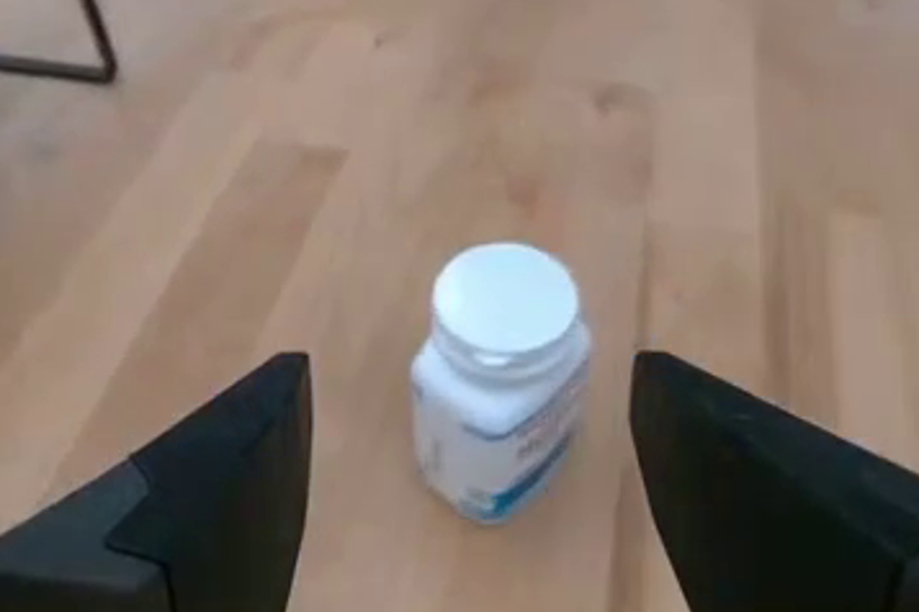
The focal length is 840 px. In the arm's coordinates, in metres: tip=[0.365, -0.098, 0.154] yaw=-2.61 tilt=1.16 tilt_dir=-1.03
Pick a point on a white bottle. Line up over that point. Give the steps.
White bottle: at (500, 379)
Going straight down, the gripper lands: below the picture
Error right in the picture ≈ 0.017 m
Error up in the picture ≈ 0.068 m
Picture right, in the arm's axes = (cos(yaw), sin(yaw)) = (cos(-2.61), sin(-2.61)) = (-0.862, -0.507)
Picture up, in the arm's axes = (-sin(yaw), cos(yaw)) = (0.507, -0.862)
Move = error right · picture right + error up · picture up = 0.017 · (-0.862, -0.507) + 0.068 · (0.507, -0.862) = (0.020, -0.067) m
Goal = tip + move = (0.365, -0.098) + (0.020, -0.067) = (0.385, -0.165) m
Distance to move = √(0.020² + (-0.067)²) = 0.070 m
Lined up before the move (within 0.02 m)? 0.070 ≥ 0.02, so no
